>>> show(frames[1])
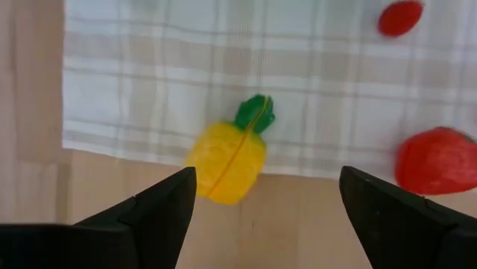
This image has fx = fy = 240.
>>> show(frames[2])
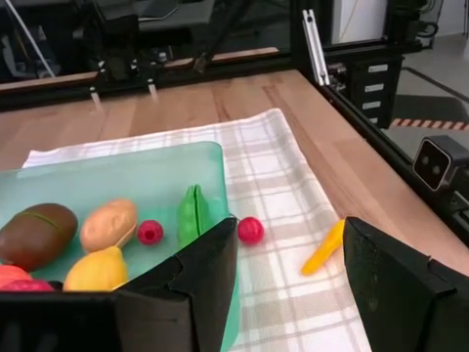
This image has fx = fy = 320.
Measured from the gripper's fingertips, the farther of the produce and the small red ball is the produce.
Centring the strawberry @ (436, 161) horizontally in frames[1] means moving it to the left.
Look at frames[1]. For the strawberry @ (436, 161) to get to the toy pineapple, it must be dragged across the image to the left.
